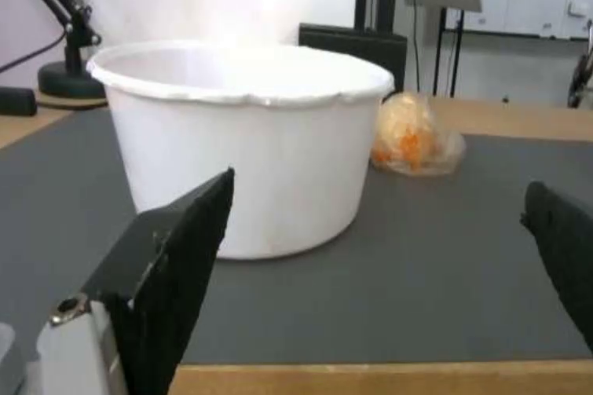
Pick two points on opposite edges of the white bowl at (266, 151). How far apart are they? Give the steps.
Actual size ~ 17.8 cm
Edge pixels: (120, 145), (368, 156)
Size in the image = sqrt((368 - 120)**2 + (156 - 145)**2) = 248 px
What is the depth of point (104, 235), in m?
0.283
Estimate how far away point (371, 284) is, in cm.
27.1
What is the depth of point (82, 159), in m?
0.389
